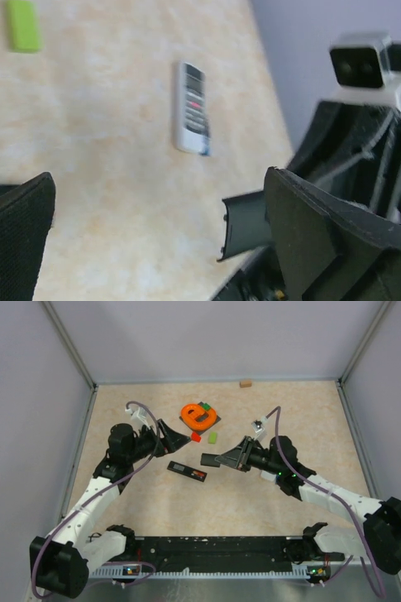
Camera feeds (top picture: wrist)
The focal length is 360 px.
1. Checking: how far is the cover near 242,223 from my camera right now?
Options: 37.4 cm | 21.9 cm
21.9 cm
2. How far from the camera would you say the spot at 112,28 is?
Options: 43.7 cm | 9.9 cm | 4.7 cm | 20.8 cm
43.7 cm
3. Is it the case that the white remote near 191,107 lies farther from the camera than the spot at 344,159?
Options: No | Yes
Yes
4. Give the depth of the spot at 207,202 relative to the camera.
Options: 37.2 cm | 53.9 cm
53.9 cm
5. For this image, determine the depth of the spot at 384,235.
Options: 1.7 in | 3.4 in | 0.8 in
3.4 in
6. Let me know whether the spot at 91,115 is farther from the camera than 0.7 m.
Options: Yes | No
No
